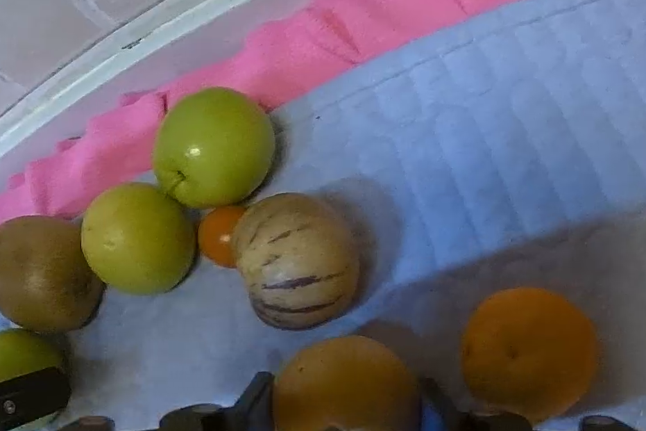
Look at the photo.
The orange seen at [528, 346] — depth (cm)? 13 centimetres
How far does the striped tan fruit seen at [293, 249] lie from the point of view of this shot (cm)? 16 centimetres
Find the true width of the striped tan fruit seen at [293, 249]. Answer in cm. 4 centimetres
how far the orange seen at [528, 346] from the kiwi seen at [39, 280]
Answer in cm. 19 centimetres
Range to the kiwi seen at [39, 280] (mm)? 194 millimetres
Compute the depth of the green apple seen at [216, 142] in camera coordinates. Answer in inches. 7 inches
